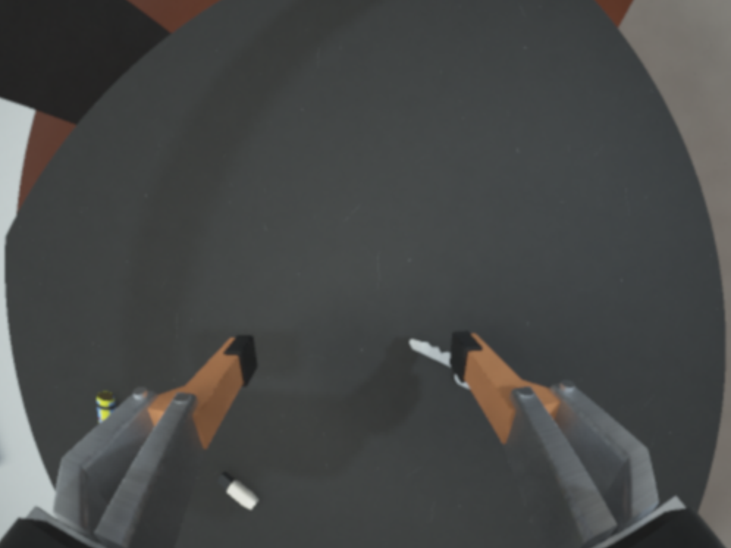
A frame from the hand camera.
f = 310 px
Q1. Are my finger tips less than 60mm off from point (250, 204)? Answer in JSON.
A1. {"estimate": false}

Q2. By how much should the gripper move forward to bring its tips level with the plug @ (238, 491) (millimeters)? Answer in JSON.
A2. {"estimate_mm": 36}

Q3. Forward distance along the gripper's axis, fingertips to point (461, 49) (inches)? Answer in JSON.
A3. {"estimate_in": 3.1}

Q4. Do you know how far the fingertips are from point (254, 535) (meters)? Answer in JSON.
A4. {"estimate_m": 0.223}

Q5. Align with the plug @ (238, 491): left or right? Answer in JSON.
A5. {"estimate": "left"}

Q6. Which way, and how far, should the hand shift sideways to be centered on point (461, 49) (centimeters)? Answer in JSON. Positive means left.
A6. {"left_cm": -7.2}

